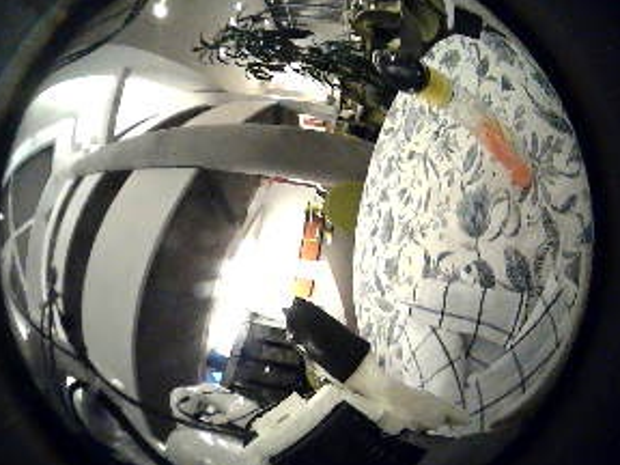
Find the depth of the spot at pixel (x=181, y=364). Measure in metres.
1.59 m.
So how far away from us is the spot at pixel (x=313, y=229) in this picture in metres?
5.54 m.
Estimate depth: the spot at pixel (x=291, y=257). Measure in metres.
5.04 m.
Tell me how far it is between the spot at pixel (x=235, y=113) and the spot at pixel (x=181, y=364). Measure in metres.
4.74 m.
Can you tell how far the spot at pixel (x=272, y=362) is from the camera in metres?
3.06 m.
